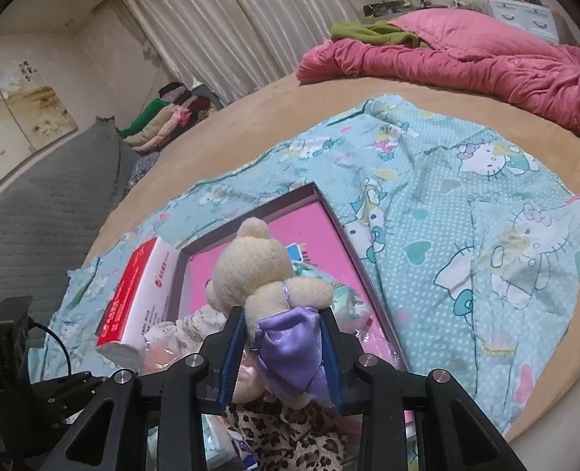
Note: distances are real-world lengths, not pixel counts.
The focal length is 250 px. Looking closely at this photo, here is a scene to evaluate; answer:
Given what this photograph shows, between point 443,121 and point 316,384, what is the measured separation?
0.420 meters

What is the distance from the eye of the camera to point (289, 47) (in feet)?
7.114

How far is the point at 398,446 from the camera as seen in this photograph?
0.122ft

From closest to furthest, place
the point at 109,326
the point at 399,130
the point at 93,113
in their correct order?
the point at 109,326, the point at 399,130, the point at 93,113

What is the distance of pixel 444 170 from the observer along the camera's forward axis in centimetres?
25.9

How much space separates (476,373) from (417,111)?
42.4cm

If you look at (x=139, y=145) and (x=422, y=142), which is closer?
(x=422, y=142)

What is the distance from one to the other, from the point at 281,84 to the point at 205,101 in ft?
4.046

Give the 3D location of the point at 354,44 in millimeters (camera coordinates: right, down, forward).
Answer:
(236, -699, 674)

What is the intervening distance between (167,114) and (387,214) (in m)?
1.919

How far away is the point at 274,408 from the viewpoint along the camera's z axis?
12.6 centimetres

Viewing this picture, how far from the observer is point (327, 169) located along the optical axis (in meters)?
0.390

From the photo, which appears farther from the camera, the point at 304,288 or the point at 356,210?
the point at 356,210

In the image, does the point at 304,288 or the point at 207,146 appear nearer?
the point at 304,288

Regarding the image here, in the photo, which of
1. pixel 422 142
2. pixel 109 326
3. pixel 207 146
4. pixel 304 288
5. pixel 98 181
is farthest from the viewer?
pixel 98 181

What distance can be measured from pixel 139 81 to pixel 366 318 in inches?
120.06

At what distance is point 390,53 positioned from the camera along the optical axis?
1.789ft

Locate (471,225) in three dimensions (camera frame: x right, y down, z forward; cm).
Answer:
(18.1, -1.3, 19.7)

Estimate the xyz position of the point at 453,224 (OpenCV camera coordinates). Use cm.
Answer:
(16.5, -1.3, 20.9)

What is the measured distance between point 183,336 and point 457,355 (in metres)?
0.226

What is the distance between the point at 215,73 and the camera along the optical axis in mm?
2169

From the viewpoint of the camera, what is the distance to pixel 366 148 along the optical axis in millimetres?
373

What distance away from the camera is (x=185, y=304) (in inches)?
11.65
